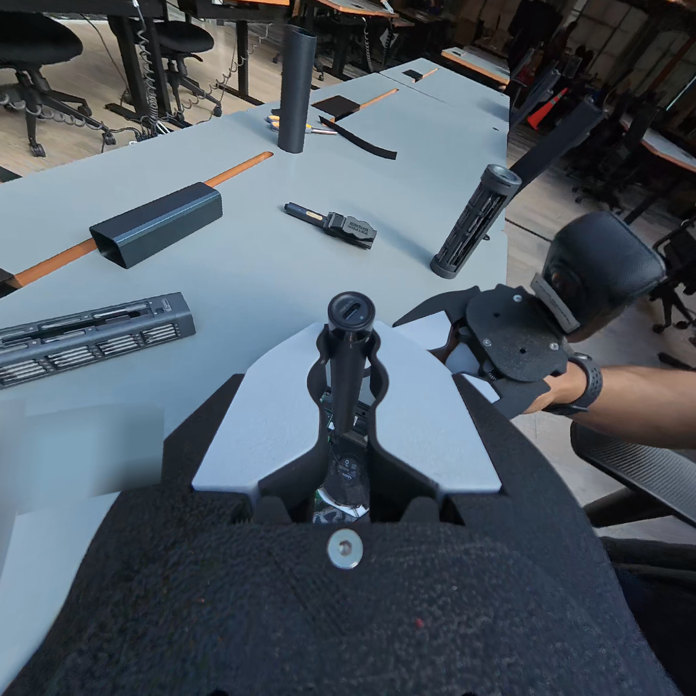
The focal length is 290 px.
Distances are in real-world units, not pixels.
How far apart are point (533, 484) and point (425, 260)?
22.10 inches

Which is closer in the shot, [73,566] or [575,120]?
[73,566]

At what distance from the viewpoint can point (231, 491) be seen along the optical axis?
0.062 metres

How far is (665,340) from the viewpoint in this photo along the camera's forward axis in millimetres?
2263

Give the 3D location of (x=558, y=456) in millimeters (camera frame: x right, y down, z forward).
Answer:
(966, 501, 1342)

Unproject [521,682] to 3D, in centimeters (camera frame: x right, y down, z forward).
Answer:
(2.2, 4.2, 3.6)

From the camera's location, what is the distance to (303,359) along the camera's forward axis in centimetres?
10.0

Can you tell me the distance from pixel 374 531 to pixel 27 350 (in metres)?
0.344

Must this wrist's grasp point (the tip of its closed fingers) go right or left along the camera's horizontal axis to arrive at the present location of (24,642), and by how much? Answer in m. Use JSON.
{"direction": "left", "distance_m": 0.204}

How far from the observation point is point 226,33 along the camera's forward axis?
13.476 feet

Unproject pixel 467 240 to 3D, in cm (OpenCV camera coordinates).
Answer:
(20.2, -18.3, 49.6)

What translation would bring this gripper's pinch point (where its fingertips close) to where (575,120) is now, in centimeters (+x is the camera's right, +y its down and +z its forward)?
(92.2, -91.1, 103.8)

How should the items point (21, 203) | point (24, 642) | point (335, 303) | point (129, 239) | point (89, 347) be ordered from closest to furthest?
1. point (335, 303)
2. point (24, 642)
3. point (89, 347)
4. point (129, 239)
5. point (21, 203)

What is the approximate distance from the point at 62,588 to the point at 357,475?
22.9cm

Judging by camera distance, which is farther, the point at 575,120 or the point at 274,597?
the point at 575,120

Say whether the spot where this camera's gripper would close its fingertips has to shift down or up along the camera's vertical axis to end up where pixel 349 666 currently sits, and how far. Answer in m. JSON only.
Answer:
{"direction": "down", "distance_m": 0.051}

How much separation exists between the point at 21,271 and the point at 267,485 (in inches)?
18.27

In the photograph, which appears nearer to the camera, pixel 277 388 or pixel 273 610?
pixel 273 610

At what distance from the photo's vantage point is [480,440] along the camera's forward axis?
72 mm

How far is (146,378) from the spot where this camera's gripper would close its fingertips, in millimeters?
264

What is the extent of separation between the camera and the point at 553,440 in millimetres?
1389

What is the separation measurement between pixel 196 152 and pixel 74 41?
185.4cm

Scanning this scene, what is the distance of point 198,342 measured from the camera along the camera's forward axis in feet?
1.120

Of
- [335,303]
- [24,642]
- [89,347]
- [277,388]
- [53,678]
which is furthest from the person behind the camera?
[89,347]

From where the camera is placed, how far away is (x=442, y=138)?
1.110m

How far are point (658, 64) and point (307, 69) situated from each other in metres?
7.446

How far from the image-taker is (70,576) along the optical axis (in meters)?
0.207
